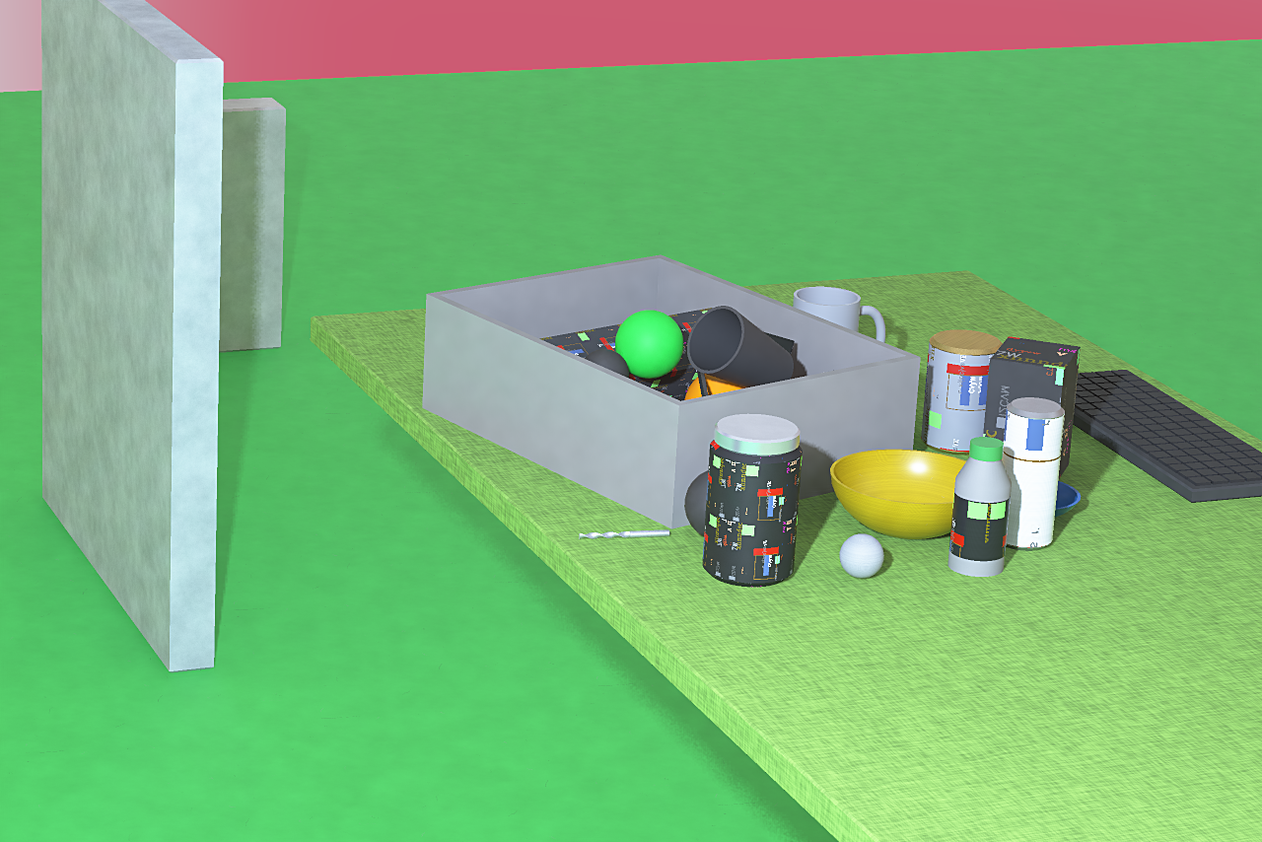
[INFO] 3D dist the surface at [1148, 423] to the keyboard at [1165, 438] (centimetres): 5
[INFO] estimated depth of the keyboard at [1165, 438] (centimetres): 343
[INFO] estimated depth of the bowl at [898, 491] (centimetres): 325
[INFO] distance camera to the jar at [752, 500] (centimetres): 300
[INFO] the ball at [650, 343] depth estimate (centimetres): 330
